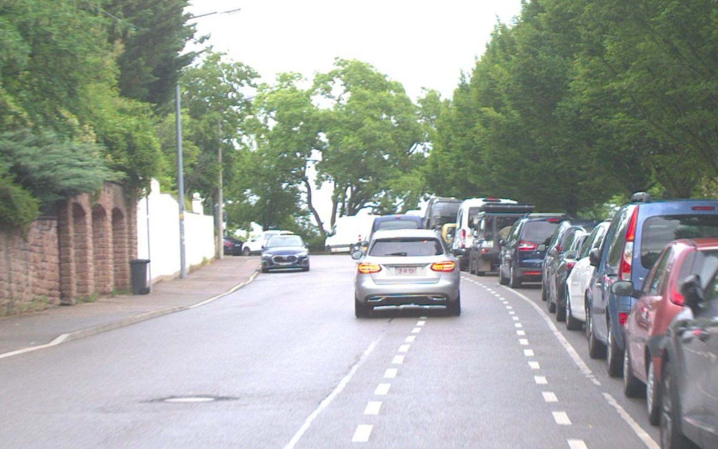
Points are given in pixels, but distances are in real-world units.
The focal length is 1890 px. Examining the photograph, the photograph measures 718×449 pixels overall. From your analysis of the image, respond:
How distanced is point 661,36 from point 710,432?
52.5ft

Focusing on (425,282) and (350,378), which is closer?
(350,378)

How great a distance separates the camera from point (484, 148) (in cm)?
6693

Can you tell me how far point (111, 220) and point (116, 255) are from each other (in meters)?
0.87

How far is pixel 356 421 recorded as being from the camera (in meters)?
14.7

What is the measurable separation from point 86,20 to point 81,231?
1029 centimetres

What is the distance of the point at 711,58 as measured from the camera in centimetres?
2338

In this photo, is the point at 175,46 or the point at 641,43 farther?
the point at 175,46

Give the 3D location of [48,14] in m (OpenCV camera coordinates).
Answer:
(-5.07, -3.41, 30.75)

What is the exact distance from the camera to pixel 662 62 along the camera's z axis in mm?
26651

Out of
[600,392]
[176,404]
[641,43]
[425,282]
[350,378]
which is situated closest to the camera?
[176,404]

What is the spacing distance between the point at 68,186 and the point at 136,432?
25500mm

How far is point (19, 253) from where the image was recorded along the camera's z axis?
34804mm

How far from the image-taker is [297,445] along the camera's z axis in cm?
1298

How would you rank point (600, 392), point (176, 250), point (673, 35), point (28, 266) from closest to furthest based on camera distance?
point (600, 392) → point (673, 35) → point (28, 266) → point (176, 250)

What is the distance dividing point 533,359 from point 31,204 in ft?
50.2

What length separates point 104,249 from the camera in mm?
43954

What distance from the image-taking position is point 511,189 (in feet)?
221

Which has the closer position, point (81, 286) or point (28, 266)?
point (28, 266)

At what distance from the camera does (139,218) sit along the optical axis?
165 feet

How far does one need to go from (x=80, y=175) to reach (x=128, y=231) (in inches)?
348

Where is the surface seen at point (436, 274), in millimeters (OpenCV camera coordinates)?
(1247, 808, 30608)

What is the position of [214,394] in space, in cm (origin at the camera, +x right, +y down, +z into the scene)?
(-134, 156, 1743)
